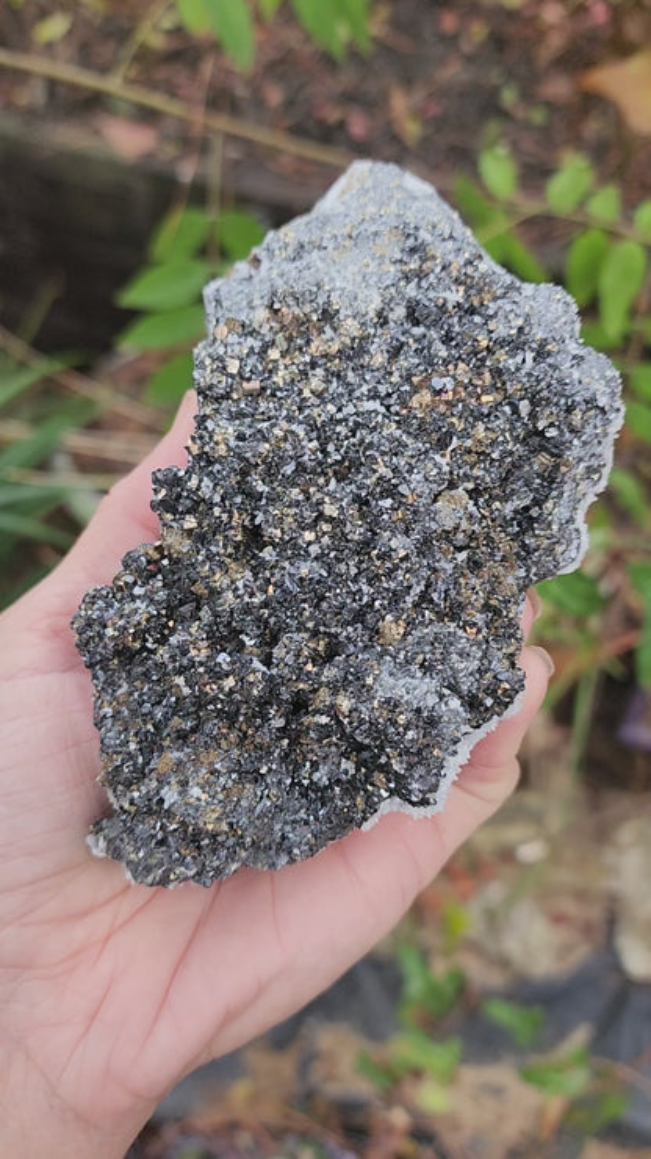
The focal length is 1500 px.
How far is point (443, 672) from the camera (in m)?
0.412
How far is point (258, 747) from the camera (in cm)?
42.5
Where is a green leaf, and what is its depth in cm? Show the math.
Position in the image: (165, 285)
Edge pixels: (118, 301), (208, 273)
Size in the image = sqrt((208 - 118)**2 + (301 - 273)**2) = 94 px
Real size ~ 3.2 cm
Depth = focal length * real size / size in the image = 1500 * 3.2 / 94 = 51.1 cm
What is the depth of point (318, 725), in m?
0.417
